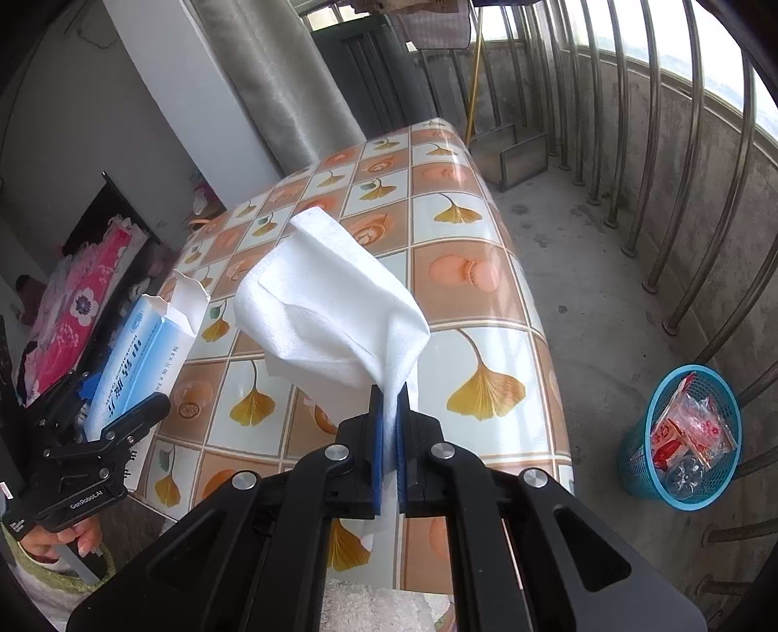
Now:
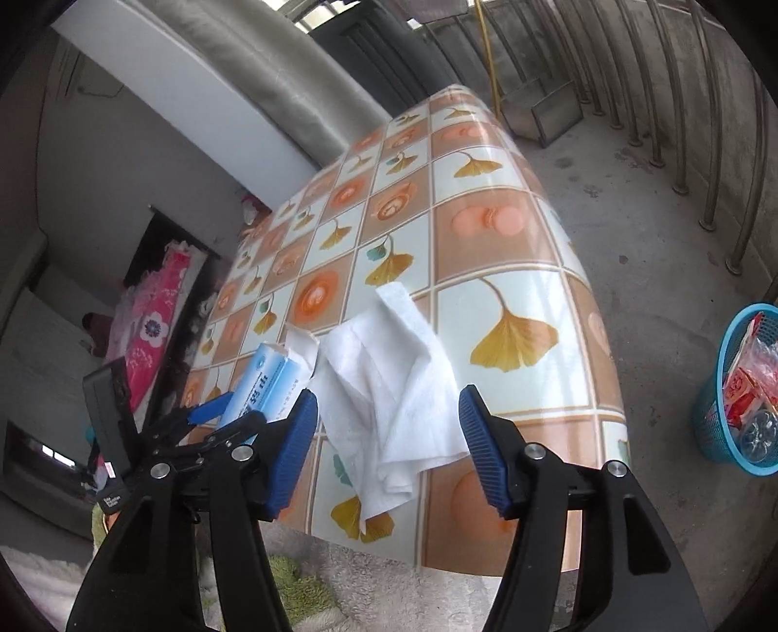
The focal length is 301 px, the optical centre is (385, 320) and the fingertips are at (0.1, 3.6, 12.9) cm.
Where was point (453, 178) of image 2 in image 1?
[434, 220]
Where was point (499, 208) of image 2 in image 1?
[477, 261]
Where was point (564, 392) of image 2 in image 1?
[528, 439]
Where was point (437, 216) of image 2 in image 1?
[415, 257]
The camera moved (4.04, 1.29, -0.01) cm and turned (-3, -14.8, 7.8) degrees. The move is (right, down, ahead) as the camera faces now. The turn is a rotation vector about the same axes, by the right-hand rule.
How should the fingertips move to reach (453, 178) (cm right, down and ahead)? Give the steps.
Match in image 1: (434, 220)
Lens distortion: too large to triangulate
Depth by eye ≈ 27.5 cm
Right of the camera ≈ 6.9 cm
Down from the camera ≈ -14.4 cm
Offset = (right, down, depth) − fingertips = (6.9, -14.4, 27.5) − (0.1, 3.6, 12.9) = (6.8, -18.0, 14.6) cm
Between the fingers? no
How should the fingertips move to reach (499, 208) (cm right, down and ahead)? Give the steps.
Match in image 1: (477, 261)
Lens distortion: too large to triangulate
Depth by eye ≈ 22.0 cm
Right of the camera ≈ 9.3 cm
Down from the camera ≈ -9.1 cm
Offset = (right, down, depth) − fingertips = (9.3, -9.1, 22.0) − (0.1, 3.6, 12.9) = (9.2, -12.7, 9.1) cm
Between the fingers? no
